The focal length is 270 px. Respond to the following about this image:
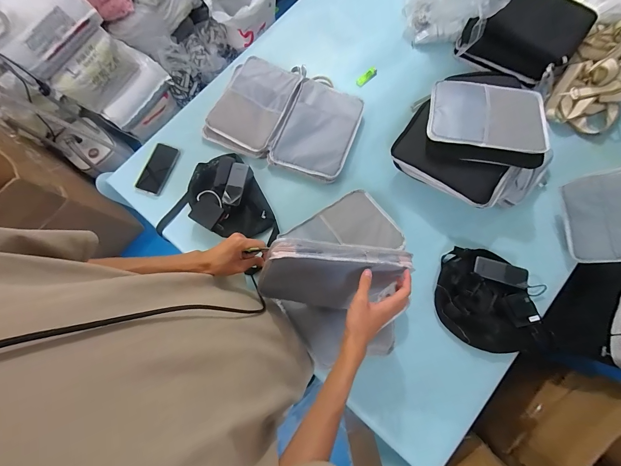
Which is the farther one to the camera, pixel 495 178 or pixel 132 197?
pixel 132 197

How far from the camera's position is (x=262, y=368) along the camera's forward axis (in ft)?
1.366

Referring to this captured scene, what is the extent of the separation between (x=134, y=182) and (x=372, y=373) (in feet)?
2.950

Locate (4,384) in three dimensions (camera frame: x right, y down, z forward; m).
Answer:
(-0.198, 0.098, 0.177)

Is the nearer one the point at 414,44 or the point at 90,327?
the point at 90,327

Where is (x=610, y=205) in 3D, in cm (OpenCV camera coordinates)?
(72.5, -6.6, 66.1)

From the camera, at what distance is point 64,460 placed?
0.171m

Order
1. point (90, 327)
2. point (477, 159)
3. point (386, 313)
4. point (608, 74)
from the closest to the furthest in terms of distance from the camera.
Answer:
1. point (90, 327)
2. point (386, 313)
3. point (477, 159)
4. point (608, 74)

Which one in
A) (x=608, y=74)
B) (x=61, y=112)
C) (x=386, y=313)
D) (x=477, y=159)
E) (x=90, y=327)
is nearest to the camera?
(x=90, y=327)

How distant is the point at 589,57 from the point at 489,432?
4.249 ft

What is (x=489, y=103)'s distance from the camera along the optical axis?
2.412 feet

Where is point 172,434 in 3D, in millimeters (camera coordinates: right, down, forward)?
(-115, 168, 229)

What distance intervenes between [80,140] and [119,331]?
1.550 meters

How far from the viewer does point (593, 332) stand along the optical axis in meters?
0.990

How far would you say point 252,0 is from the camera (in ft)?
4.743

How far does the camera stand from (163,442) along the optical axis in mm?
218

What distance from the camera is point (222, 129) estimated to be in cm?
83.8

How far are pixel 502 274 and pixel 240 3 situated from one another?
1790mm

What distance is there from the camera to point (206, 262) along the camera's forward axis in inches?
20.76

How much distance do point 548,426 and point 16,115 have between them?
2.378m

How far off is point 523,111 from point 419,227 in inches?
15.27

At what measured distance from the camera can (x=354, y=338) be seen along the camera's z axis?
443 millimetres

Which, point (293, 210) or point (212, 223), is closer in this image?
point (212, 223)
